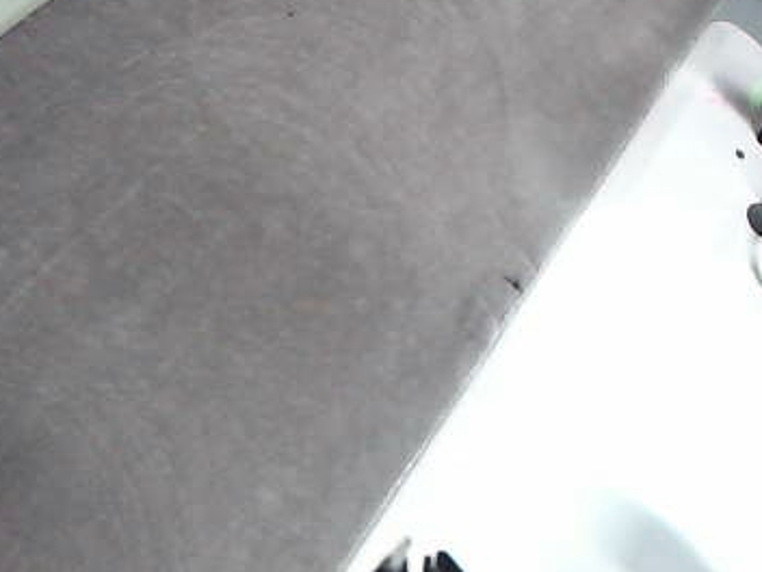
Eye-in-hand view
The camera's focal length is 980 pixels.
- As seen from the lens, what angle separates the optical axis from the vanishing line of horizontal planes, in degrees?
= 56
